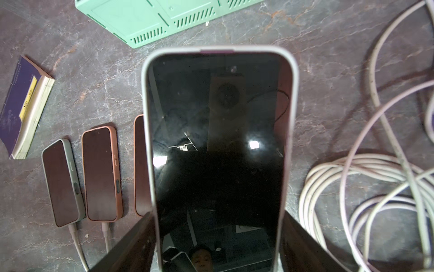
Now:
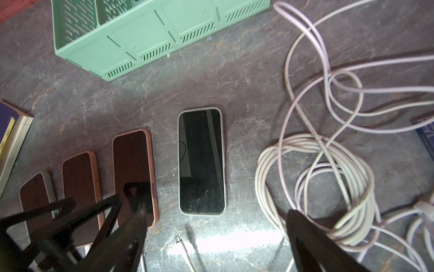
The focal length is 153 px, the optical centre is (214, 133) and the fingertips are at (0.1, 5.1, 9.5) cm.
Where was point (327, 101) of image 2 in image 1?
[428, 116]
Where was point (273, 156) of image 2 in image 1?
[331, 175]
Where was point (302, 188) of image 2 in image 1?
[363, 220]
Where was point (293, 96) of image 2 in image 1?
[378, 101]
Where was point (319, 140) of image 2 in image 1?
[407, 170]
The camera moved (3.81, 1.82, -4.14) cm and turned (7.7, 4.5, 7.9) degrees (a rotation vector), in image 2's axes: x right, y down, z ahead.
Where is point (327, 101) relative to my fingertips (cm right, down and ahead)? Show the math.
In image 1: (428, 116)
Lens distortion: small
With the camera's turn undone = (428, 116) rotated by (-7.7, -4.5, -7.9) degrees = (390, 112)
Shift in x = 390 − 327 = 63 px
Pixels from centre = 390 − 214 = 176 px
Depth = (focal length × move right − pixels from centre × move ahead) ÷ shift = (153 × 3.81 − 176 × (-4.14)) ÷ 63 = (582.93 − (-728.64)) ÷ 63 = 1311.57 ÷ 63 = 20.8 cm
Right of the camera ≈ 15.5 cm
Down from the camera ≈ -4.1 cm
From the fingertips = (right, down, depth) − fingertips = (15.5, -4.1, 20.8) − (0.1, 5.1, 9.5) = (15.4, -9.2, 11.3) cm
Is that point where the fingertips would close? no
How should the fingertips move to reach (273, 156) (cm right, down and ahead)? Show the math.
In image 1: (331, 175)
Lens distortion: small
With the camera's turn undone = (331, 175) rotated by (-7.7, -4.5, -7.9) degrees = (323, 179)
Shift in x = 323 − 273 = 50 px
Pixels from centre = 323 − 214 = 109 px
Depth = (focal length × move right − pixels from centre × move ahead) ÷ shift = (153 × 3.81 − 109 × (-4.14)) ÷ 50 = (582.93 − (-451.26)) ÷ 50 = 1034.19 ÷ 50 = 20.7 cm
Right of the camera ≈ 8.0 cm
Down from the camera ≈ 2.9 cm
From the fingertips = (right, down, depth) − fingertips = (8.0, 2.9, 20.7) − (0.1, 5.1, 9.5) = (7.9, -2.2, 11.2) cm
Is that point where the fingertips would close? no
